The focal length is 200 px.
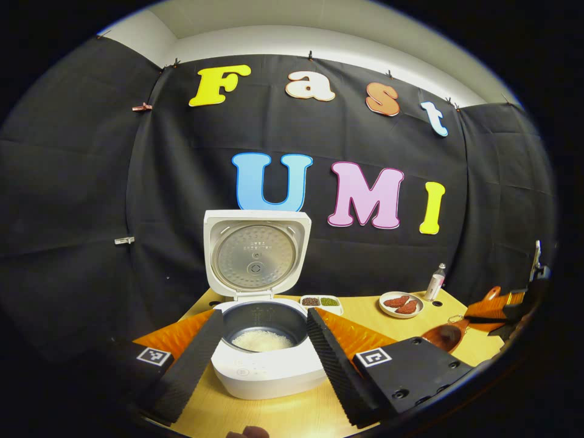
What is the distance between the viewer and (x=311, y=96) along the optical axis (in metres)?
0.724

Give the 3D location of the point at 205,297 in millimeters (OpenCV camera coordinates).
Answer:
(-329, 354, 656)

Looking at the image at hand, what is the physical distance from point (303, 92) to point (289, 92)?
0.212ft

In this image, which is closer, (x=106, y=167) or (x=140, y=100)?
(x=106, y=167)

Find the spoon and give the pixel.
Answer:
(445,336)

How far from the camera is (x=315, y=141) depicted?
0.755 m

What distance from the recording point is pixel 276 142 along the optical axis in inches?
29.12

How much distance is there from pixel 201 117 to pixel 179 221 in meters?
0.547

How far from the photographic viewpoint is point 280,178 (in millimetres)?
762

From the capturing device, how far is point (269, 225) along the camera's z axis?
409mm

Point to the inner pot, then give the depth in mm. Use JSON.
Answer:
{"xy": [262, 340], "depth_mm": 397}

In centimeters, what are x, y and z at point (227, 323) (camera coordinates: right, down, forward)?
(-14.0, 27.8, 37.6)

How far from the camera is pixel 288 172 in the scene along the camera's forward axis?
2.498 ft

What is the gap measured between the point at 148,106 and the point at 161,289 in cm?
106.7

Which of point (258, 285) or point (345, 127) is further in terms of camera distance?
point (345, 127)

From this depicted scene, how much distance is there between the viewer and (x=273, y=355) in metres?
0.244

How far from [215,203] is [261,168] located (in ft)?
0.819

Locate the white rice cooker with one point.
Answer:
(269, 371)

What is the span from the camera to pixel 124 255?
0.629 m

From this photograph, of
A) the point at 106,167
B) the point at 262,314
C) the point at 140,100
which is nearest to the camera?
the point at 262,314
